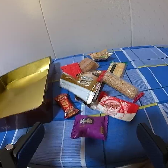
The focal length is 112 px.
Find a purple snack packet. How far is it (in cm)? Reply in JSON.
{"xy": [89, 126], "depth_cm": 18.0}
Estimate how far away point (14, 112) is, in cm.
27.3
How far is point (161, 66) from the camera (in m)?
0.324
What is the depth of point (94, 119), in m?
0.194
